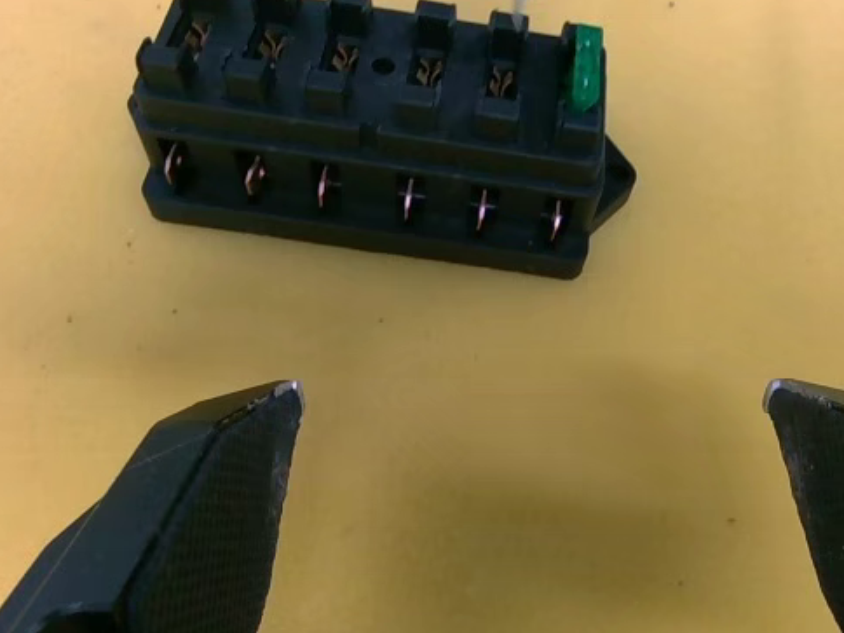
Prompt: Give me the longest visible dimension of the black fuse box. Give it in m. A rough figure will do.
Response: Probably 0.10 m.

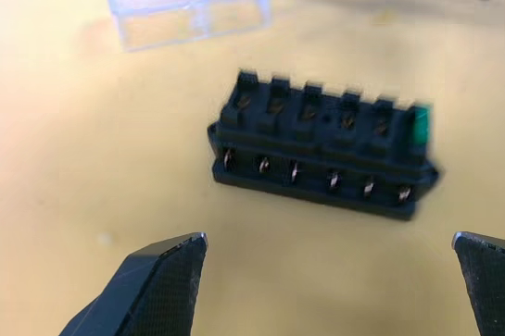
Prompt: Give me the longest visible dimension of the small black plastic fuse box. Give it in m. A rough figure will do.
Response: Probably 0.09 m.

